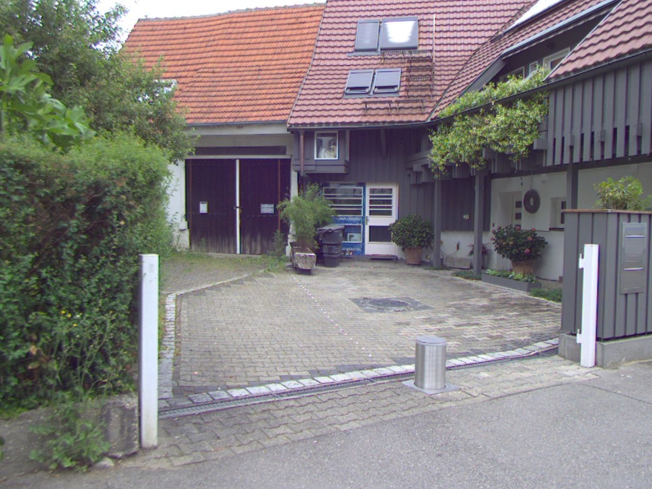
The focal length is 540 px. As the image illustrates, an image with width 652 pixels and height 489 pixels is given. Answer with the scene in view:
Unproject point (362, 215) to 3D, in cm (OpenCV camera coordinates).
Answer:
(104, -81, 1578)

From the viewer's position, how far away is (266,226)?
1622 cm

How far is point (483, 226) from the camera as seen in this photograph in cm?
1515

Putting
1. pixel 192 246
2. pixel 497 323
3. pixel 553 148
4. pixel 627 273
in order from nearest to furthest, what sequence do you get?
pixel 627 273, pixel 497 323, pixel 553 148, pixel 192 246

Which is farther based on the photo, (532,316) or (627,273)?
(532,316)

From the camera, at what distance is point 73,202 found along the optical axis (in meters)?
2.91

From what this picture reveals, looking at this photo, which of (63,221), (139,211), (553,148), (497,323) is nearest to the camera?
(63,221)

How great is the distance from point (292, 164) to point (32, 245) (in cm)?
1212

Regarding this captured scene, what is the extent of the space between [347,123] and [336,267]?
371 centimetres

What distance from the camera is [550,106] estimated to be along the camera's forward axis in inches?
367

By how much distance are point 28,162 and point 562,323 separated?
18.5 ft

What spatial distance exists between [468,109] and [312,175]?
5.30 meters

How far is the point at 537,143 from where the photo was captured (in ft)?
31.1

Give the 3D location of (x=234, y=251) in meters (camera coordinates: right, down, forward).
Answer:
(-2.70, 0.20, 15.83)

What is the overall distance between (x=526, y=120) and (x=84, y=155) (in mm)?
8219

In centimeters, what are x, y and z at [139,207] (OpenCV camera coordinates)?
(-121, -23, 344)

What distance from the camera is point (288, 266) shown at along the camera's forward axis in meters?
13.3

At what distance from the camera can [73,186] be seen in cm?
291

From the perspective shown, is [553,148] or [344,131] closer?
[553,148]

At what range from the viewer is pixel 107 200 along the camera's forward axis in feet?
9.95

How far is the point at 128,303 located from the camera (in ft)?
11.1

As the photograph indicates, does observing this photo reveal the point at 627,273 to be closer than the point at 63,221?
No

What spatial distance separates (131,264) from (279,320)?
429 cm
